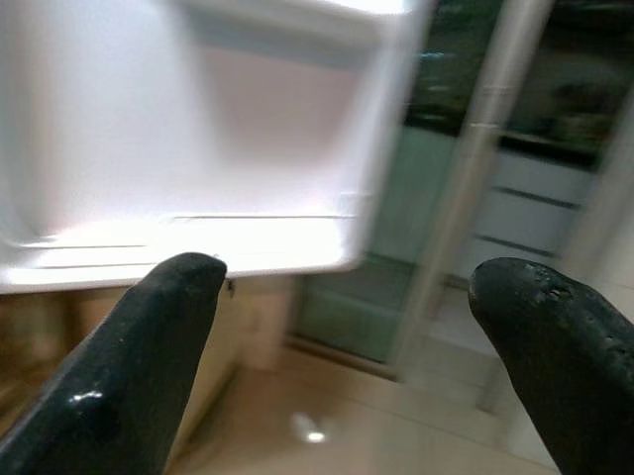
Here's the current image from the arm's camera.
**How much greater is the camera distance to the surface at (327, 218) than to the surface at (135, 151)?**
Roughly 73mm

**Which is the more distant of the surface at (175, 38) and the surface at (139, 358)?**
The surface at (175, 38)

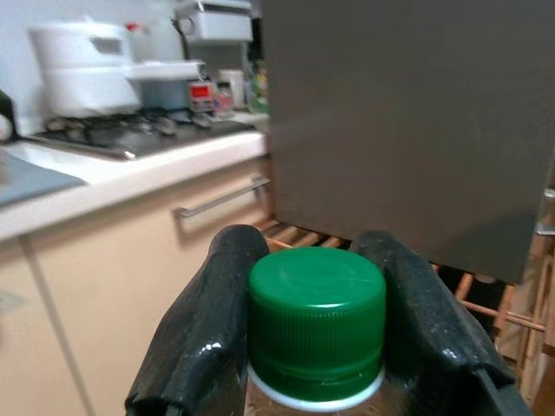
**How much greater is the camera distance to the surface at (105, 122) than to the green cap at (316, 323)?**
Roughly 730mm

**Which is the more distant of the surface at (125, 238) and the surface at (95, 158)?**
The surface at (95, 158)

